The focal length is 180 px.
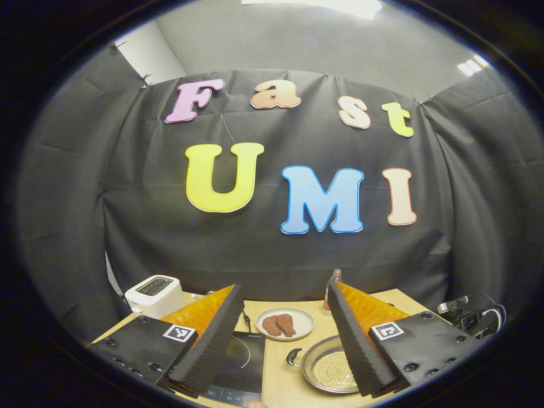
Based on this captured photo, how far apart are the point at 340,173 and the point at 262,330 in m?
0.757

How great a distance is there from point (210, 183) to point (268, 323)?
2.143 feet

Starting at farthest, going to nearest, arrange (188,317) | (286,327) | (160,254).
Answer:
(160,254) > (286,327) > (188,317)

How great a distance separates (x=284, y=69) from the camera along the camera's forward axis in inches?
32.24

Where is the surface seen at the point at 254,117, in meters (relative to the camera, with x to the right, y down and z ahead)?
(-0.088, -0.463, 0.758)

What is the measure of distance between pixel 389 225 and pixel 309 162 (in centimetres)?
48.3

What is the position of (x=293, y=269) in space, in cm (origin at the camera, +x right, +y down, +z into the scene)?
(8.9, 31.1, 70.8)

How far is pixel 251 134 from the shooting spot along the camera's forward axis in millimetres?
744

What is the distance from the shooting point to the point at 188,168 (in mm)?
703

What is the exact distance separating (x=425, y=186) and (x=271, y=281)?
945mm

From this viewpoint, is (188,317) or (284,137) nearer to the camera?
(188,317)

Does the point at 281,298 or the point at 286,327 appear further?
the point at 281,298

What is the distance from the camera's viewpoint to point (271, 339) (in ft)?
1.421

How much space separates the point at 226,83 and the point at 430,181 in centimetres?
130.6

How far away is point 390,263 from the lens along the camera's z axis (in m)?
0.675

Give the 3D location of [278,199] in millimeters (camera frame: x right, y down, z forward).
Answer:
(25, -19, 707)

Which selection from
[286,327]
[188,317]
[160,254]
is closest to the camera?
[188,317]

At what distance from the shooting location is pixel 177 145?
71.7cm

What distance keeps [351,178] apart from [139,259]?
1.101 metres

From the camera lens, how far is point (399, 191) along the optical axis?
27.40 inches

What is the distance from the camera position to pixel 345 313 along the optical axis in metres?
0.090

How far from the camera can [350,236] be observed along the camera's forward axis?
2.272 feet

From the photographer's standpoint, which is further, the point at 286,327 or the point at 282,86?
the point at 282,86
